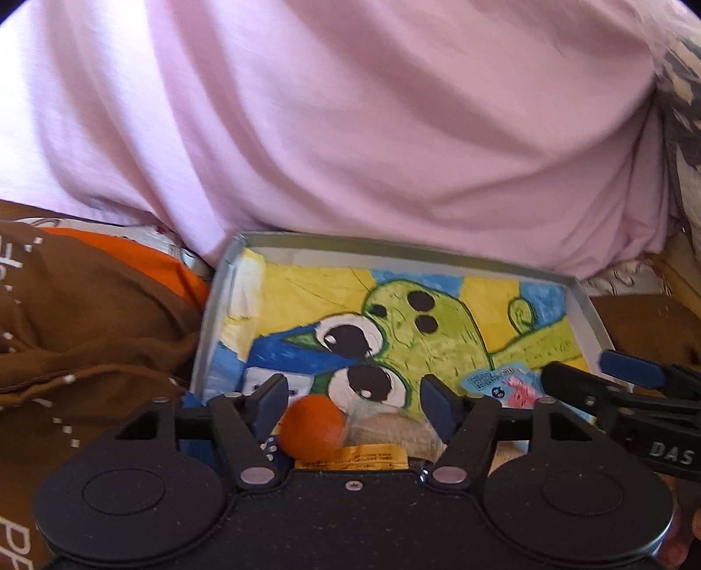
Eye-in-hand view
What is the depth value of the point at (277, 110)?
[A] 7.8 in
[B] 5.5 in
[A]
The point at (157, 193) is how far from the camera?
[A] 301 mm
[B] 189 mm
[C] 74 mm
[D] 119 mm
[B]
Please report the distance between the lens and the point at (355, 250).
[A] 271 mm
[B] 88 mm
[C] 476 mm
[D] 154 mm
[A]
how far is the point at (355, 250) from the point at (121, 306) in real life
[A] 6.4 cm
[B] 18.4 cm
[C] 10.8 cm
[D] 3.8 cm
[B]
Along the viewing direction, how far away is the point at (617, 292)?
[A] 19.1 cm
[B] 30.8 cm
[B]
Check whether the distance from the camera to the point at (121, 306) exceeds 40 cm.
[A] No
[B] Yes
[A]
